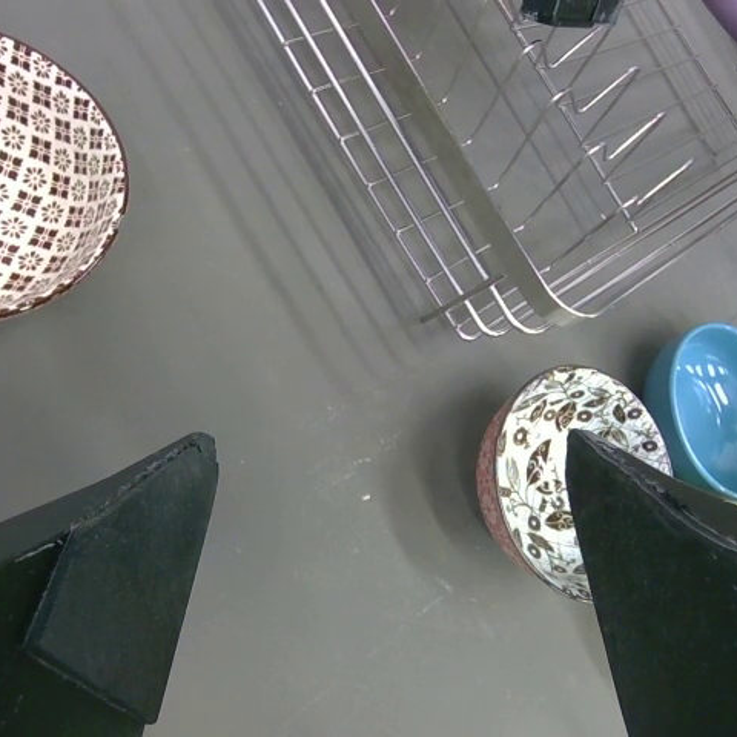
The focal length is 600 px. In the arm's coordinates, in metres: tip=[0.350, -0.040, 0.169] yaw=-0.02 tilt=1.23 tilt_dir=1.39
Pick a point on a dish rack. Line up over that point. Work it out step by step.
Dish rack: at (541, 165)
Going straight down, the gripper lands at: (261, 504)
Error right in the image: about 0.178 m
Error up in the image: about 0.241 m
Image right, in the arm's axes = (cos(yaw), sin(yaw)) = (cos(-0.02), sin(-0.02)) = (1.000, -0.020)
Image up, in the arm's axes = (-sin(yaw), cos(yaw)) = (0.020, 1.000)
Move = error right * image right + error up * image up = 0.178 * (1.000, -0.020) + 0.241 * (0.020, 1.000) = (0.183, 0.237) m
Target = tip + move = (0.350, -0.040) + (0.183, 0.237) = (0.533, 0.197) m
Length of the move = sqrt(0.183^2 + 0.237^2) = 0.299 m
Already lined up (within 0.02 m)? 0.299 >= 0.02, so no
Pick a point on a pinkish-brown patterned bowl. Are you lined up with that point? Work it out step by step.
Pinkish-brown patterned bowl: at (5, 168)
Going straight down, the gripper lands at: (261, 504)
Error right in the image: about -0.127 m
Error up in the image: about 0.133 m
Image right, in the arm's axes = (cos(yaw), sin(yaw)) = (cos(-0.02), sin(-0.02)) = (1.000, -0.020)
Image up, in the arm's axes = (-sin(yaw), cos(yaw)) = (0.020, 1.000)
Move = error right * image right + error up * image up = -0.127 * (1.000, -0.020) + 0.133 * (0.020, 1.000) = (-0.124, 0.136) m
Target = tip + move = (0.350, -0.040) + (-0.124, 0.136) = (0.226, 0.096) m
Length of the move = sqrt((-0.124)^2 + 0.136^2) = 0.184 m
Lined up (within 0.02 m)? 0.184 >= 0.02, so no
